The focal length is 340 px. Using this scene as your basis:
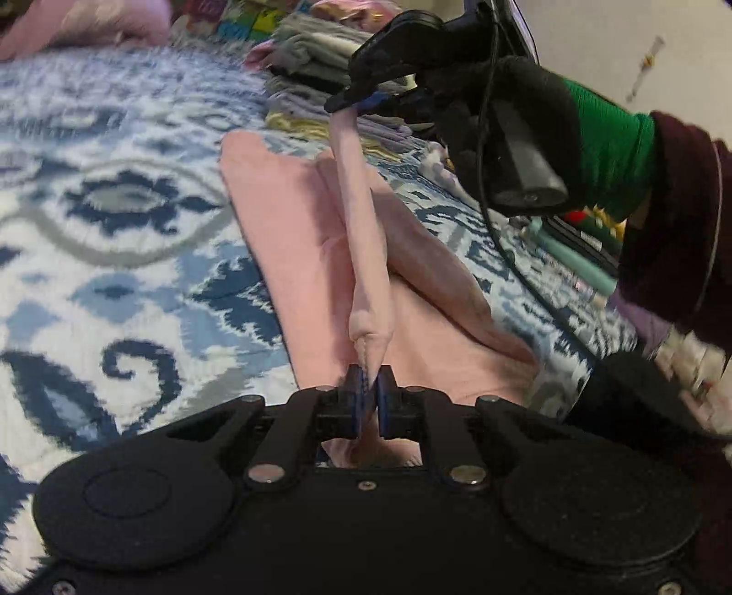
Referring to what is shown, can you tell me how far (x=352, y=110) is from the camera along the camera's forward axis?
0.861ft

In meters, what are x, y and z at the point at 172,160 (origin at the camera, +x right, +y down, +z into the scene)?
(-0.184, -0.127, 0.266)

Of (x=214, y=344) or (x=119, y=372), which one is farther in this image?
(x=214, y=344)

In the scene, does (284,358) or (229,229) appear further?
(229,229)

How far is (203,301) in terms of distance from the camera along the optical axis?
17.3 cm

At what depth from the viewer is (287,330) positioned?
18.3 cm

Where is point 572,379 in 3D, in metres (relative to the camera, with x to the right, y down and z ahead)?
(0.215, 0.088, 0.305)

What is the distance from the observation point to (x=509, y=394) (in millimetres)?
231

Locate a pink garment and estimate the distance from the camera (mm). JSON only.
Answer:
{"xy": [293, 238], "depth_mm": 246}

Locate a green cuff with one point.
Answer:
(613,160)

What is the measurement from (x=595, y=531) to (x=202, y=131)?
1.533 feet

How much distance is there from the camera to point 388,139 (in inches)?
22.63

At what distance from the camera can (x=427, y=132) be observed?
107.4cm

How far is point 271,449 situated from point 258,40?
1.91m

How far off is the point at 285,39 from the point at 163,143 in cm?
29.9

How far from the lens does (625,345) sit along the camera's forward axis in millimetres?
493

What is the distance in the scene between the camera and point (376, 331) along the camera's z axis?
0.534 ft

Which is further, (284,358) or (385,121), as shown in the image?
(385,121)

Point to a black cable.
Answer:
(483, 171)

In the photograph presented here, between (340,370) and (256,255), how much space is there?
95 millimetres
